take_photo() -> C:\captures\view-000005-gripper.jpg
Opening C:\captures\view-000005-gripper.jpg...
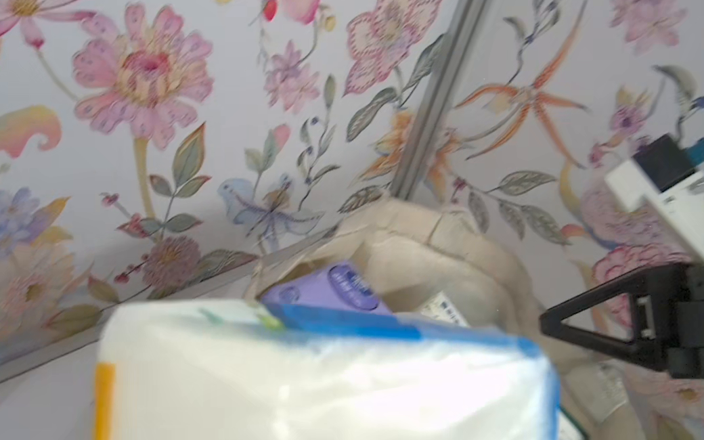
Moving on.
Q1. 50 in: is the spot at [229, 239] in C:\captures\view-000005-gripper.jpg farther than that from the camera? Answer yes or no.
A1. No

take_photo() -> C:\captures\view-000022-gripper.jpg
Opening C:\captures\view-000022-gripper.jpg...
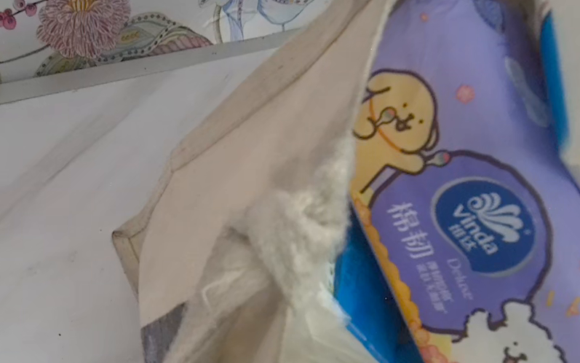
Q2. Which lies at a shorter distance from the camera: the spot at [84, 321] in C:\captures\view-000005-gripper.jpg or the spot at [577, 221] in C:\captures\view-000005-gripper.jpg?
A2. Out of the spot at [84, 321] in C:\captures\view-000005-gripper.jpg and the spot at [577, 221] in C:\captures\view-000005-gripper.jpg, closest to the camera is the spot at [84, 321] in C:\captures\view-000005-gripper.jpg.

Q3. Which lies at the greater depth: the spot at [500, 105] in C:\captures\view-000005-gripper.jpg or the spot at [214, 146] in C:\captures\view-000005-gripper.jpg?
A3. Out of the spot at [500, 105] in C:\captures\view-000005-gripper.jpg and the spot at [214, 146] in C:\captures\view-000005-gripper.jpg, the one further from the camera is the spot at [500, 105] in C:\captures\view-000005-gripper.jpg.

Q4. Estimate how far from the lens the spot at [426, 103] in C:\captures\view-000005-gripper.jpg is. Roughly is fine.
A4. The spot at [426, 103] in C:\captures\view-000005-gripper.jpg appears at a camera distance of 32 in.

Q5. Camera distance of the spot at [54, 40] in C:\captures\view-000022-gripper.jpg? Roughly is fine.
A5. The depth at the spot at [54, 40] in C:\captures\view-000022-gripper.jpg is 17 in.

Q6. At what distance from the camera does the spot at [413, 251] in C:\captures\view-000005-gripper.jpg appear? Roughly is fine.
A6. Looking through the camera, the spot at [413, 251] in C:\captures\view-000005-gripper.jpg is about 16 in away.

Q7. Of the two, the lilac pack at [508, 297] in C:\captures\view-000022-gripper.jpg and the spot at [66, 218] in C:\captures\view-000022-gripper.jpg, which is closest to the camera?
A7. Looking at the lilac pack at [508, 297] in C:\captures\view-000022-gripper.jpg and the spot at [66, 218] in C:\captures\view-000022-gripper.jpg, what sits nearer the lens is the lilac pack at [508, 297] in C:\captures\view-000022-gripper.jpg.

